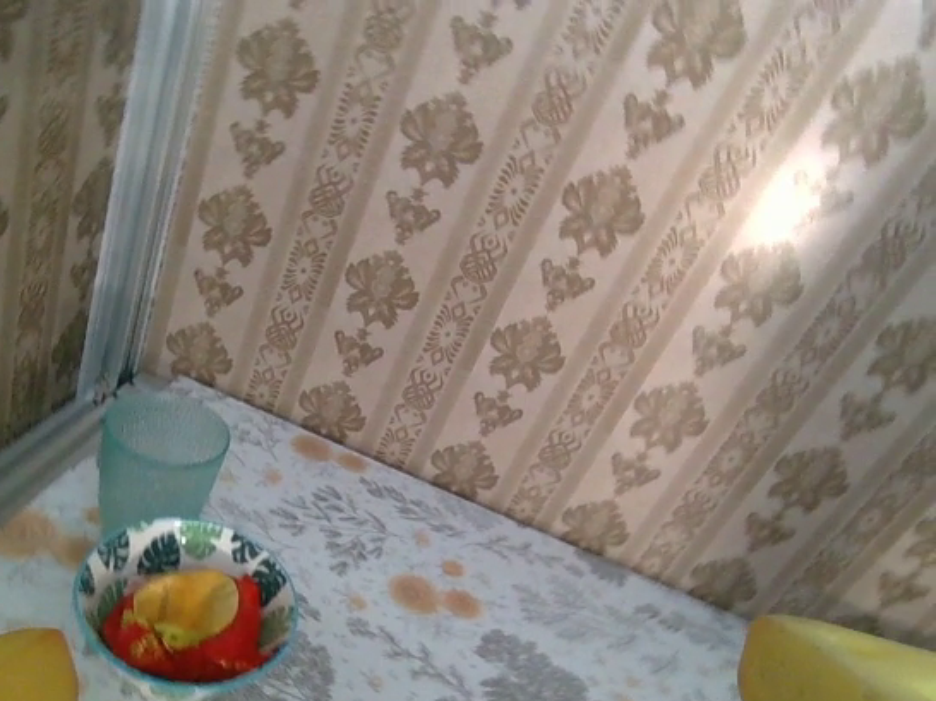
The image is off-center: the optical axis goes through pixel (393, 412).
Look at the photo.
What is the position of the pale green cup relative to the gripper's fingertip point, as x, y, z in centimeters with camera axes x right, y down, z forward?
(-13.9, -0.1, 30.2)
